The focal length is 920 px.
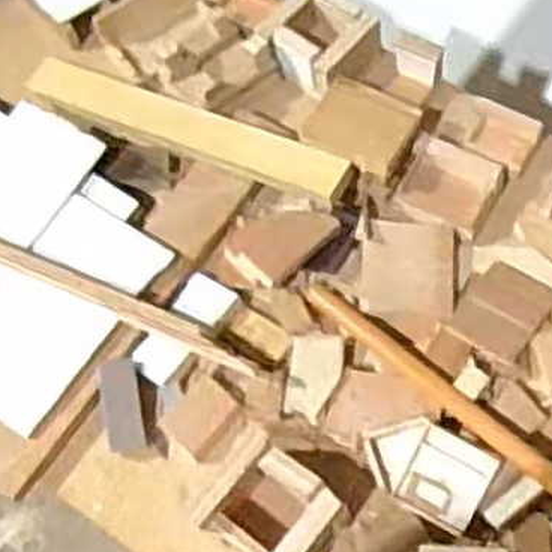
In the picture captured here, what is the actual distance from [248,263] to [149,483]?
20.5cm

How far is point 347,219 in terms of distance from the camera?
0.83 metres

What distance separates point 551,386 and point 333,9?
425 millimetres

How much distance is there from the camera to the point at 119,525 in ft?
2.47

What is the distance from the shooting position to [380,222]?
2.710ft

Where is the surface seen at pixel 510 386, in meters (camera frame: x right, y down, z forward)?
(0.195, 0.092, 0.750)

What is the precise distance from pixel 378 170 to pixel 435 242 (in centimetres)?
8.5

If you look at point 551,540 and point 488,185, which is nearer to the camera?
point 551,540

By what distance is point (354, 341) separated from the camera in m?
0.78

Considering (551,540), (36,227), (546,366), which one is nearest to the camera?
(551,540)

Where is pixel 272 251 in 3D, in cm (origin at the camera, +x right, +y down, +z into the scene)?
(-0.3, -2.2, 82.3)

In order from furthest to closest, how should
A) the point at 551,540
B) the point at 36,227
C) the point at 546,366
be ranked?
the point at 36,227
the point at 546,366
the point at 551,540

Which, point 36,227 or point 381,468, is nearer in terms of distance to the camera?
point 381,468

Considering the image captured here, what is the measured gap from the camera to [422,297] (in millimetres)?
792

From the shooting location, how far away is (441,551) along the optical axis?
686 millimetres

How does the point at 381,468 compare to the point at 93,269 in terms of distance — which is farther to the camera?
the point at 93,269

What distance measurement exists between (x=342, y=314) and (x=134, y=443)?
0.668 ft

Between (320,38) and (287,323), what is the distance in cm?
29.7

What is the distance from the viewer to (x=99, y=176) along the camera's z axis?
0.86m

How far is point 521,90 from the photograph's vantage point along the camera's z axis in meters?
1.40

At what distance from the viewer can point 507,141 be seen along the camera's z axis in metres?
0.84

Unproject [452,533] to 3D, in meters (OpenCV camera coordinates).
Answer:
(0.136, 0.200, 0.697)

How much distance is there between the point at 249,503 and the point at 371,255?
0.787 feet
